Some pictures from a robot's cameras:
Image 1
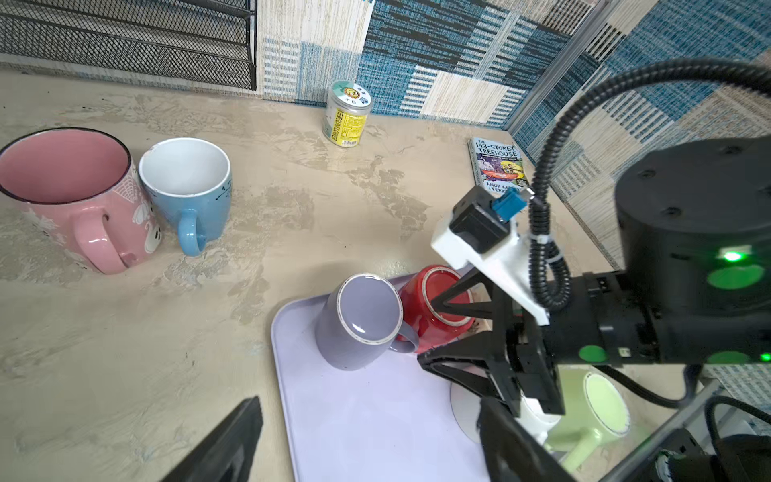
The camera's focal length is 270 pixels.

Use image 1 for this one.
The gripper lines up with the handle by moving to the left.
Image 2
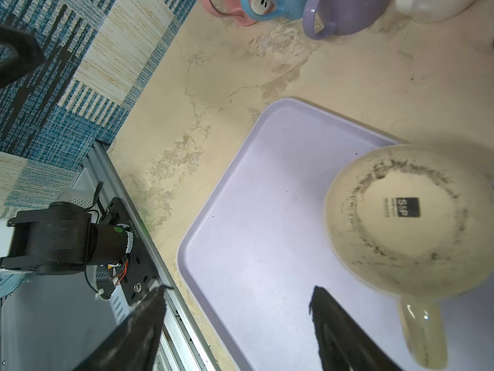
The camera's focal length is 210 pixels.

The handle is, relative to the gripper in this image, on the right.
